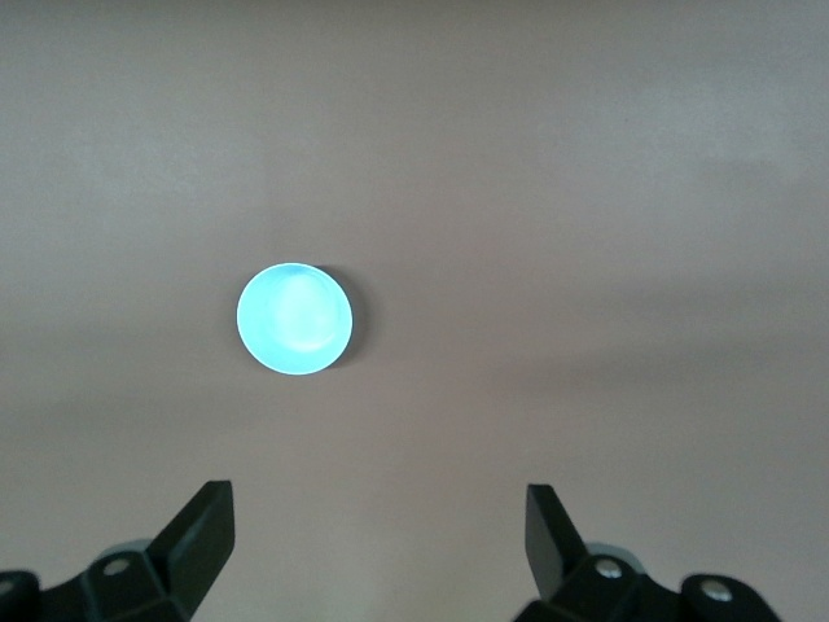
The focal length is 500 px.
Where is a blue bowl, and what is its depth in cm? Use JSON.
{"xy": [294, 320], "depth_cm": 56.2}
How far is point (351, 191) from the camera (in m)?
0.536
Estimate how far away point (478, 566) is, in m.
0.613
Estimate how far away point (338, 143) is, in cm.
52.7
